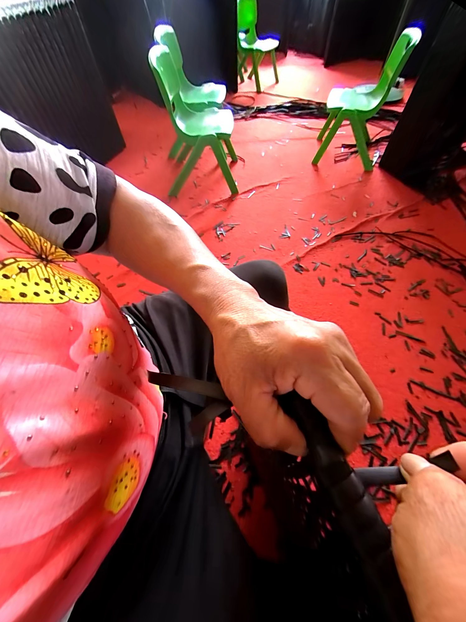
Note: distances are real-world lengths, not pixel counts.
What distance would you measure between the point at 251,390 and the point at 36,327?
13.3 centimetres

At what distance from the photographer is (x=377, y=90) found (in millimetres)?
1239

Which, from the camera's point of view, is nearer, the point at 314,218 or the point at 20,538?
the point at 20,538

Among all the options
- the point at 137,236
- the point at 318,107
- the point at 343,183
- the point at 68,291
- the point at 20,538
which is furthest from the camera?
the point at 318,107

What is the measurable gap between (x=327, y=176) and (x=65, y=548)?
1622mm

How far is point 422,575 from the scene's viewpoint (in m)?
0.08

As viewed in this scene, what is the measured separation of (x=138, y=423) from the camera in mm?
200

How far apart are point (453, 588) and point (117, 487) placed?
18.4cm

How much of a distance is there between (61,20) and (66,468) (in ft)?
6.43

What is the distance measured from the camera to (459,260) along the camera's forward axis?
1.03m

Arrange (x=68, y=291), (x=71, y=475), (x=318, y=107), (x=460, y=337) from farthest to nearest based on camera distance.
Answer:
(x=318, y=107) > (x=460, y=337) > (x=68, y=291) > (x=71, y=475)

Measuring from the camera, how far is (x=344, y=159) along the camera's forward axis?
57.03 inches

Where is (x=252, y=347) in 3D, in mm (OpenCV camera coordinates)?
(10, 19, 127)

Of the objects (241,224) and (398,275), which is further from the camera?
(241,224)

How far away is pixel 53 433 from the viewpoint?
0.14 meters

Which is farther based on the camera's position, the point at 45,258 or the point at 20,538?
the point at 45,258

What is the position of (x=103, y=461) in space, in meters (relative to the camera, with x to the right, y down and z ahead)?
(-0.088, 0.103, 0.165)

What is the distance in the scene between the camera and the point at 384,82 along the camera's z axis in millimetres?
1181

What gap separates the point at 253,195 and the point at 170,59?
2.376 ft

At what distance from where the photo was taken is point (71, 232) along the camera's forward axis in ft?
0.67

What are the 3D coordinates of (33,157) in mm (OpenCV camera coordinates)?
(-142, -109, 172)

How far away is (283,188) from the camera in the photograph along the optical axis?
52.42 inches

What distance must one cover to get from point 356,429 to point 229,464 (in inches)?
25.68
